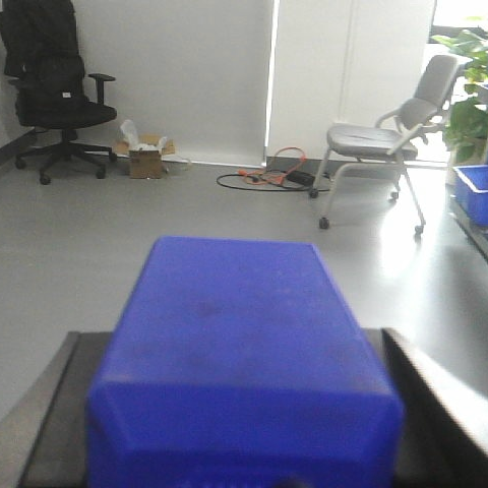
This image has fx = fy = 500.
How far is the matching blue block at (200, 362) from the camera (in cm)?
7.5
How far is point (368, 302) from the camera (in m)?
1.995
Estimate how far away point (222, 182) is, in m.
3.059
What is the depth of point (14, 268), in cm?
210.4
